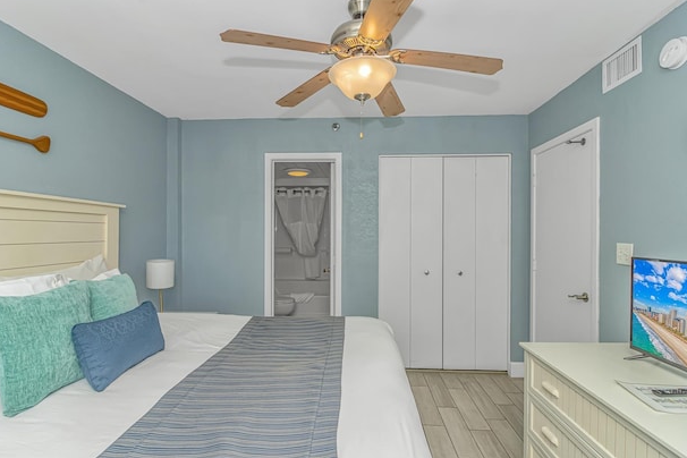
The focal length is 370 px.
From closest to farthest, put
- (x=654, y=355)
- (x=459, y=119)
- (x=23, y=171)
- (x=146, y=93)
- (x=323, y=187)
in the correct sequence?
(x=654, y=355)
(x=23, y=171)
(x=146, y=93)
(x=459, y=119)
(x=323, y=187)

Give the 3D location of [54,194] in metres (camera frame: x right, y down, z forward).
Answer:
(-1.79, -0.21, 2.30)

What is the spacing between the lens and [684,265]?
154 centimetres

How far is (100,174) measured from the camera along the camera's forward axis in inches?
106

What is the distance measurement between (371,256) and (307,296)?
2.07 meters

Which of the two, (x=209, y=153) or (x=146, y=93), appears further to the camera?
(x=209, y=153)

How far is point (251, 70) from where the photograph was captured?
258 cm

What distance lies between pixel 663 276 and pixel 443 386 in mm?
2113

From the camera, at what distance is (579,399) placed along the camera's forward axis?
1572 mm

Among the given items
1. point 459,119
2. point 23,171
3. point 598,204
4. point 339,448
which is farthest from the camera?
point 459,119

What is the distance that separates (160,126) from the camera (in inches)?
139

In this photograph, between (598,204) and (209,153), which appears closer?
(598,204)

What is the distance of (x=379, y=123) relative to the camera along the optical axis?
12.0 feet

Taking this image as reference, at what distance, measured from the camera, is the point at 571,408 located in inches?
64.1

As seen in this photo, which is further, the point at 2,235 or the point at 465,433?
the point at 465,433

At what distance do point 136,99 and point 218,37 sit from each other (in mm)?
1405

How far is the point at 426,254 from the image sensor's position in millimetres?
3633

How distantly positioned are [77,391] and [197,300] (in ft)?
7.67

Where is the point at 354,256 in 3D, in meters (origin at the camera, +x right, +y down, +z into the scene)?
(0.11, 0.28, 3.67)

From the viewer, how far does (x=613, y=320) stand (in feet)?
7.59

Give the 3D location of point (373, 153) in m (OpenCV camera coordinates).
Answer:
(0.30, -0.74, 3.65)

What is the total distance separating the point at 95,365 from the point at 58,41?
192cm

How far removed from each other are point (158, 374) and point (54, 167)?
1.57 metres
